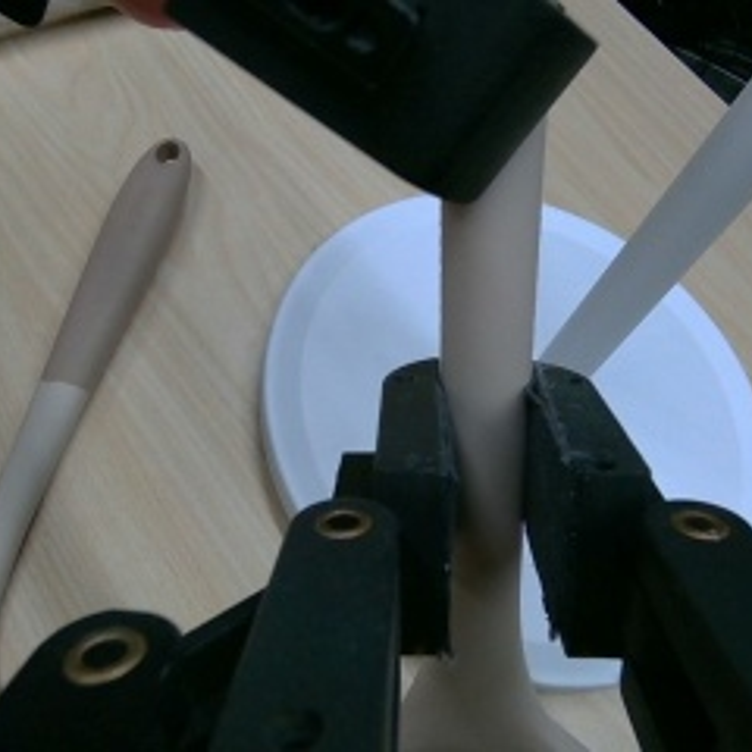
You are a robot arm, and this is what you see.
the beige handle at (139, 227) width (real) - 2 centimeters
